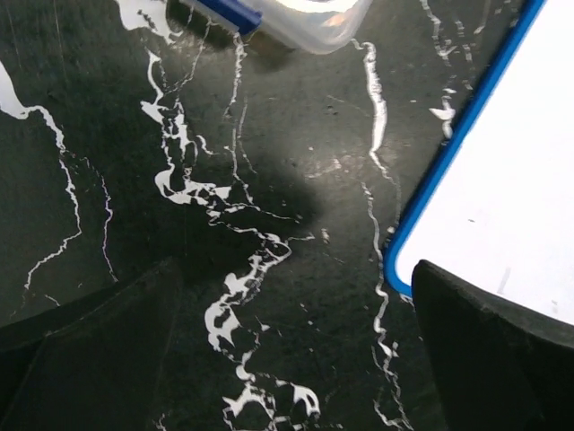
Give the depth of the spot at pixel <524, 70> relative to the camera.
Around 19.4 cm.
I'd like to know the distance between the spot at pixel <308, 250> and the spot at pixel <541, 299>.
Around 17.3 cm.
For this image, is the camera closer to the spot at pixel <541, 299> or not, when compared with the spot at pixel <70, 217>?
No
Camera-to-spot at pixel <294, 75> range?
About 16.6 cm from the camera.
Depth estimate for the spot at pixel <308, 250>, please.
Somewhere near 19.3 cm.
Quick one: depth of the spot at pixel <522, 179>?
The camera is 21.4 cm from the spot at pixel <522, 179>.
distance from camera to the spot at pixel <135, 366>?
The spot at pixel <135, 366> sits about 11.0 cm away.
